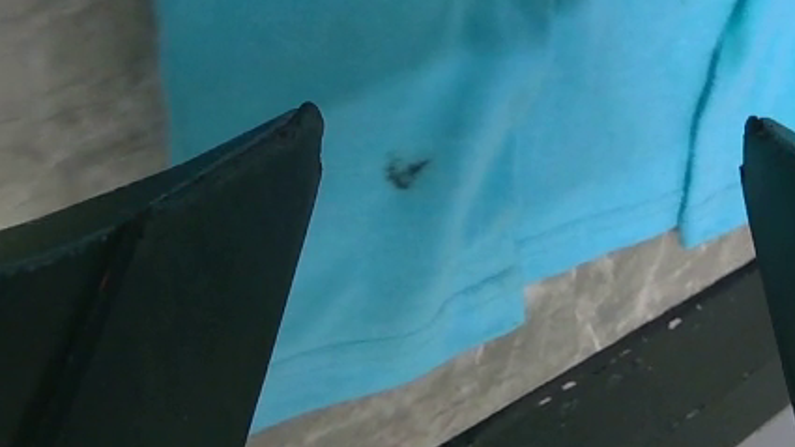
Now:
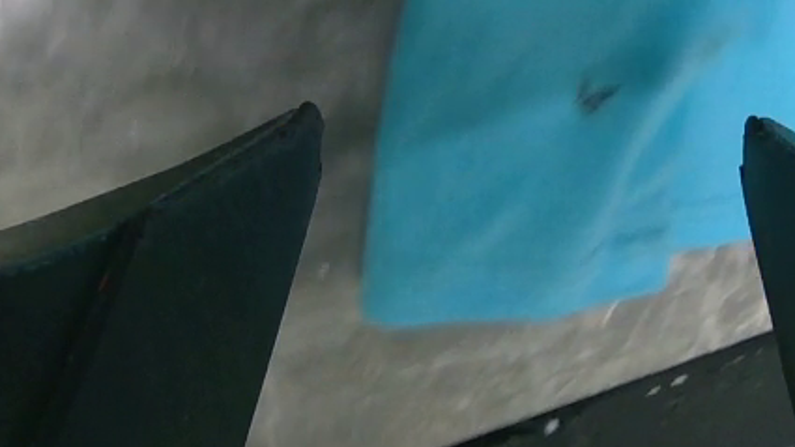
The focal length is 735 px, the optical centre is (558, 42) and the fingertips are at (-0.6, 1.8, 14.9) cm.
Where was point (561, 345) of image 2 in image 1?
[438, 388]
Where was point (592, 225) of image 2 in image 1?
[434, 285]
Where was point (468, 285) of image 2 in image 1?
[317, 370]
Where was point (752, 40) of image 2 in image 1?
[566, 77]
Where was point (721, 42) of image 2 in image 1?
[530, 89]
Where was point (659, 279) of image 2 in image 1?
[517, 315]
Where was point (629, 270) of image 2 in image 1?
[484, 315]
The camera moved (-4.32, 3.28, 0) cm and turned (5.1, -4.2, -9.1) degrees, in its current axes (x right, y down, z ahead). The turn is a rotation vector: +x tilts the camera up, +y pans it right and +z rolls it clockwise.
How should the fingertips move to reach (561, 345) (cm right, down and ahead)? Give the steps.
In image 1: (438, 388)
Lens distortion: small
Corrected for the turn = (438, 388) rotated by (-5.1, 4.2, 9.1) degrees = (428, 446)
Parallax in x = 428 - 561 = -133 px
Pixels from centre = 428 - 558 = -130 px
Depth = (focal length · move right - pixels from centre · move ahead) / parallax = (735 · (-4.32) - (-130) · 0) / (-133) = (-3175.2 - 0) / (-133) = -3175.2 / (-133) = 23.9 cm
Right of the camera = (x - centre x) · depth / focal length = (561 - 558) · 23.9 / 735 = 0.1 cm
Down from the camera = (y - centre y) · depth / focal length = (345 - 42) · 23.9 / 735 = 9.9 cm
Offset = (right, down, depth) - fingertips = (0.1, 9.9, 23.9) - (-0.6, 1.8, 14.9) = (0.7, 8.1, 9.0) cm
Between the fingers? no
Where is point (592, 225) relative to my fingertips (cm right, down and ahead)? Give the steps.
In image 1: (434, 285)
Lens distortion: small
Corrected for the turn = (434, 285) rotated by (-5.1, 4.2, 9.1) degrees = (443, 337)
Parallax in x = 443 - 592 = -149 px
Pixels from centre = 443 - 558 = -115 px
Depth = (focal length · move right - pixels from centre · move ahead) / parallax = (735 · (-4.32) - (-115) · 0) / (-149) = (-3175.2 - 0) / (-149) = -3175.2 / (-149) = 21.3 cm
Right of the camera = (x - centre x) · depth / focal length = (592 - 558) · 21.3 / 735 = 1.0 cm
Down from the camera = (y - centre y) · depth / focal length = (225 - 42) · 21.3 / 735 = 5.3 cm
Offset = (right, down, depth) - fingertips = (1.0, 5.3, 21.3) - (-0.6, 1.8, 14.9) = (1.6, 3.5, 6.4) cm
Between the fingers? no
